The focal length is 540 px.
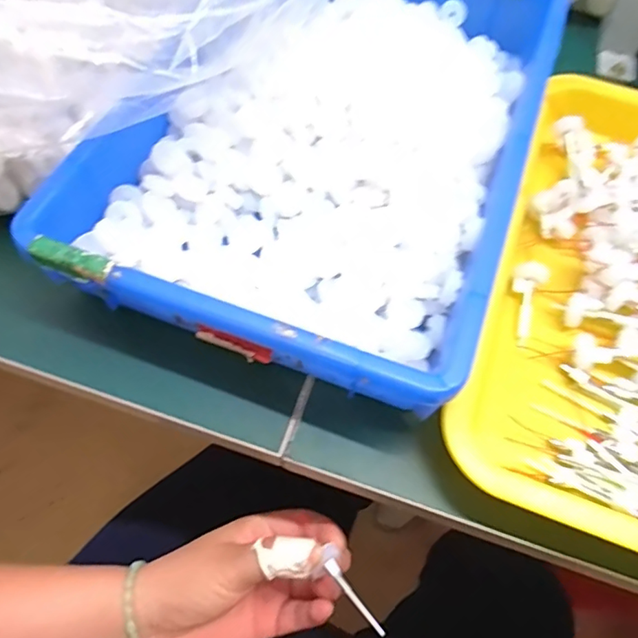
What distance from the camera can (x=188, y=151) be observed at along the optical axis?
1.159 feet

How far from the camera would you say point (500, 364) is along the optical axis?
1.033ft

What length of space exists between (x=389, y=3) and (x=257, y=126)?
0.563ft

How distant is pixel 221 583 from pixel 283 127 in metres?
0.284

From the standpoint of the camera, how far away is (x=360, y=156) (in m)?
0.350

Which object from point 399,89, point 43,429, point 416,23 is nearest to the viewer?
point 399,89

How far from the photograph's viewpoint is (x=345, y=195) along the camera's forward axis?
1.126 ft

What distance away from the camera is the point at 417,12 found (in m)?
0.433

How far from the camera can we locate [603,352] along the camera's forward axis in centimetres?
31.0

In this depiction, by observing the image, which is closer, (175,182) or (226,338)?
(226,338)

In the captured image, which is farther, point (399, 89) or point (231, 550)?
point (399, 89)

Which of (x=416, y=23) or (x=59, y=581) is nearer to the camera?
(x=59, y=581)

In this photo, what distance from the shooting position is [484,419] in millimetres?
296

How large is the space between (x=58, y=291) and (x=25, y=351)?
40mm

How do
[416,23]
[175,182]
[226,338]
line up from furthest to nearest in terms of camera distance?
[416,23], [175,182], [226,338]

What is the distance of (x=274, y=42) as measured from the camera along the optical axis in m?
0.373

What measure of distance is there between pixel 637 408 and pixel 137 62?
348 mm

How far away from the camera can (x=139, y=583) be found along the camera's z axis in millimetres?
318

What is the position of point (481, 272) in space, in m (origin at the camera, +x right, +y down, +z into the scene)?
(0.087, -0.025, 0.288)

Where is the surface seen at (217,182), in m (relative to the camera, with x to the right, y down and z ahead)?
(-0.065, -0.087, 0.343)

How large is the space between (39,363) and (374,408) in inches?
7.82

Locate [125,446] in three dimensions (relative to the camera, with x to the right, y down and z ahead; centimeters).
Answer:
(-35.8, 23.5, 98.6)

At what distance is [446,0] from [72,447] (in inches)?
36.13
